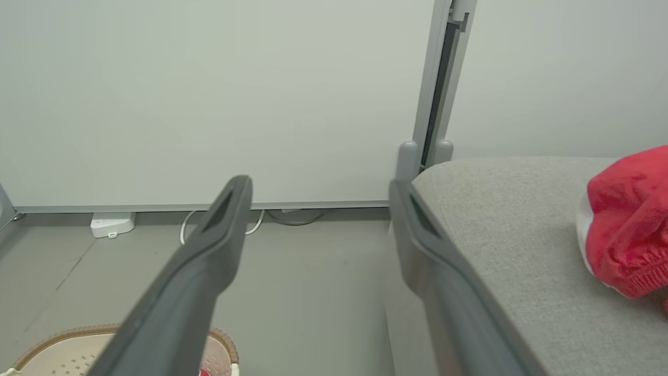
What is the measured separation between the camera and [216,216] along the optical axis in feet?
0.301

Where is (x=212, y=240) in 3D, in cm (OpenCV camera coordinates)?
(-2.9, 1.2, 8.2)

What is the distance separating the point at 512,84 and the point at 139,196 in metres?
0.845

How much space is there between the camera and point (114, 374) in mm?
55

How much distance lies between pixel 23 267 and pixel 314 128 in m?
0.715

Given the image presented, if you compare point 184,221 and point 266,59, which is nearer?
point 266,59

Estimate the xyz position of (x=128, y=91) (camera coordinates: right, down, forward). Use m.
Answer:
(-0.397, -0.187, 0.641)

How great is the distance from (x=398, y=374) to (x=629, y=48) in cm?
73.8

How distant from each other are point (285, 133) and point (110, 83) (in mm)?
347

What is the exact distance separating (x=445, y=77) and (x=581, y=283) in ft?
1.594

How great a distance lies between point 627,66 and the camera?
67.8cm

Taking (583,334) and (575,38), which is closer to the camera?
(583,334)

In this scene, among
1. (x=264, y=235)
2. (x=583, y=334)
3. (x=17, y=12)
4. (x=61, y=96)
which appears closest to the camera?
(x=583, y=334)

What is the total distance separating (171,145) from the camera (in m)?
0.717

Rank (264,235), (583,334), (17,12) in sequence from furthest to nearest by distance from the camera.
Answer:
1. (264,235)
2. (17,12)
3. (583,334)

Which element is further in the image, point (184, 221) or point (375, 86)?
point (184, 221)

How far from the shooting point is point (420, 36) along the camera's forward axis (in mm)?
625

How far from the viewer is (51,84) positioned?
0.621 meters

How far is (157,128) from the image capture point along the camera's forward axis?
0.691 m

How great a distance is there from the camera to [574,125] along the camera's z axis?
29.79 inches

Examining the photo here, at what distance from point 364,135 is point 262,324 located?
0.425 meters

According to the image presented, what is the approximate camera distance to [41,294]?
26.77 inches

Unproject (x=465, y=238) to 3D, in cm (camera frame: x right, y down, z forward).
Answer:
(13.5, 5.2, 36.6)
